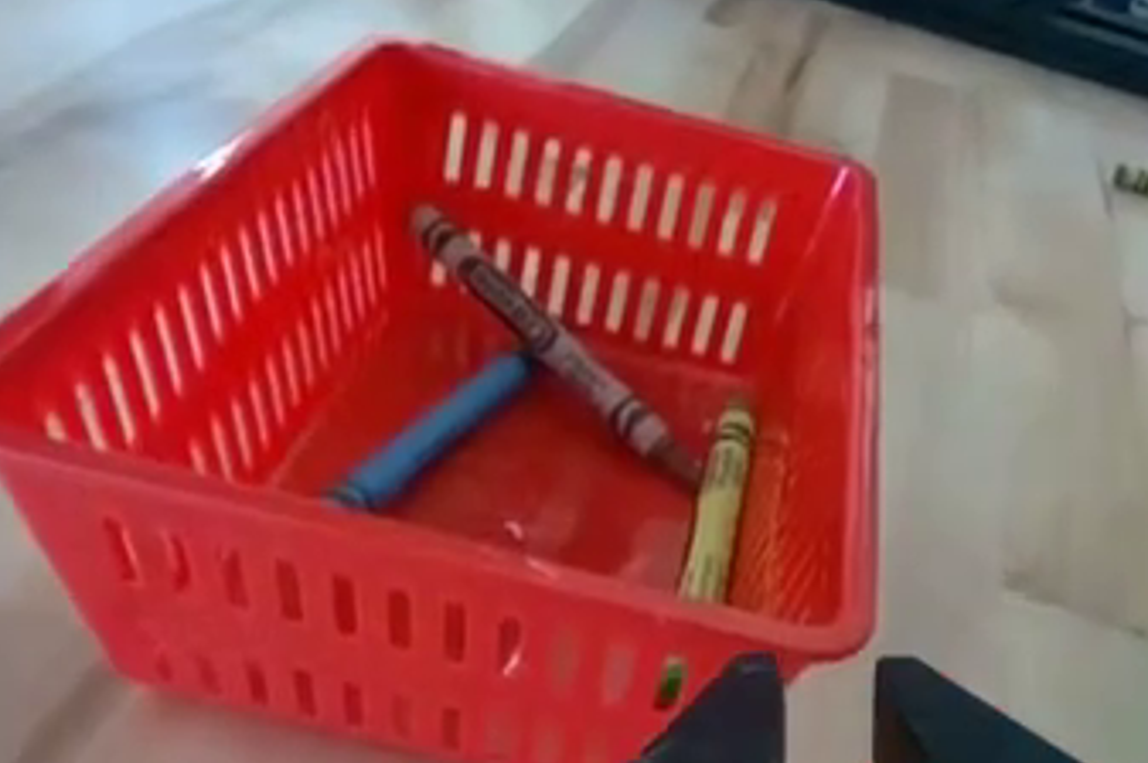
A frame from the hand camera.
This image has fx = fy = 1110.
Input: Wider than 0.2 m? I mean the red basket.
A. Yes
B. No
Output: B
